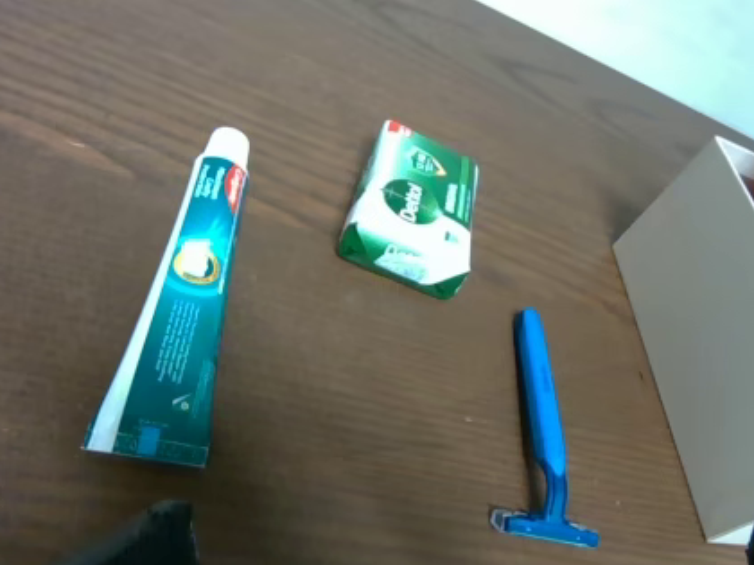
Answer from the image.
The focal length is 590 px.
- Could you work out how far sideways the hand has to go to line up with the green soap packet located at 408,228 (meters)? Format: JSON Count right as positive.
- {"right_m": -0.023}
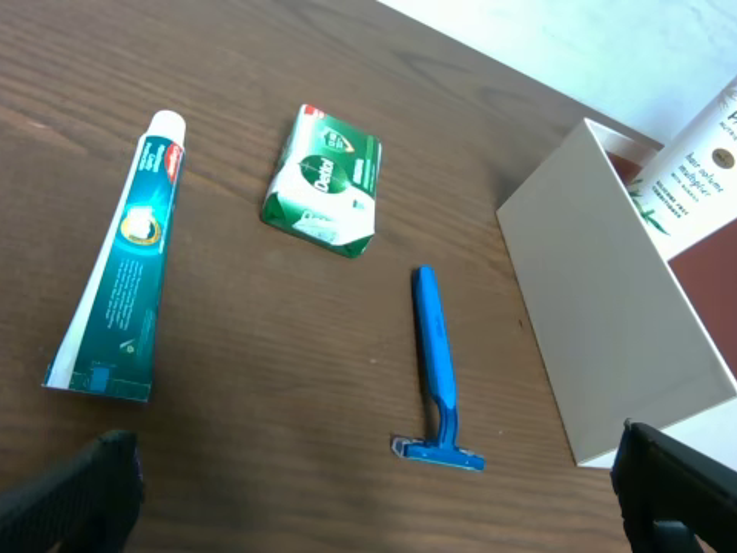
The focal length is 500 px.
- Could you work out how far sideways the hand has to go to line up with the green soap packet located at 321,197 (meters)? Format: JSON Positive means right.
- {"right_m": -0.023}
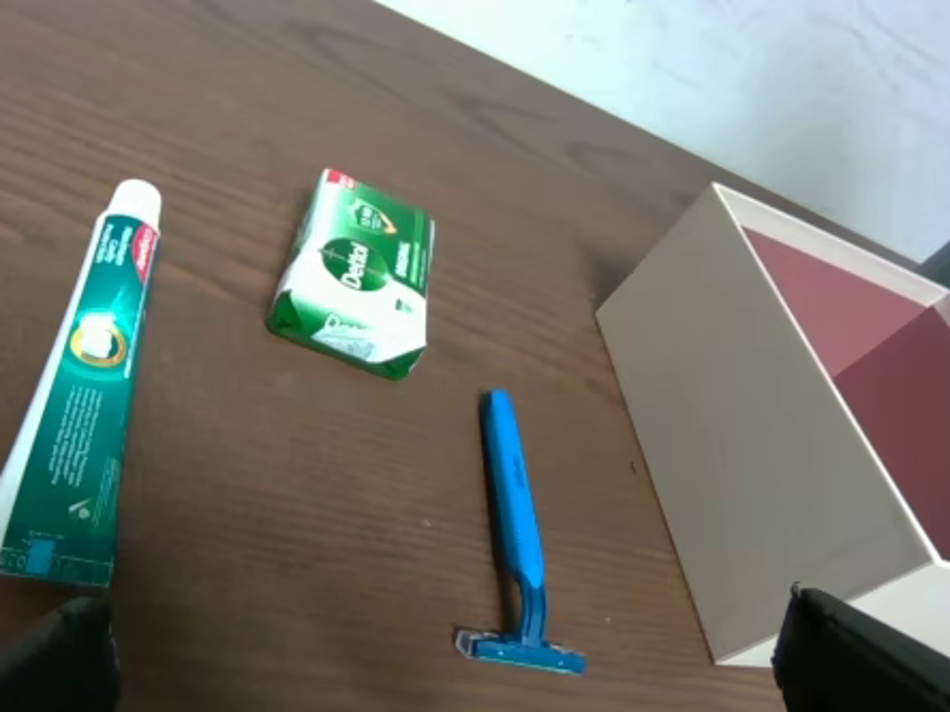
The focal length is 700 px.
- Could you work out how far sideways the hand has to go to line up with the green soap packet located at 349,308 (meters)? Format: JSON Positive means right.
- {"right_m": -0.030}
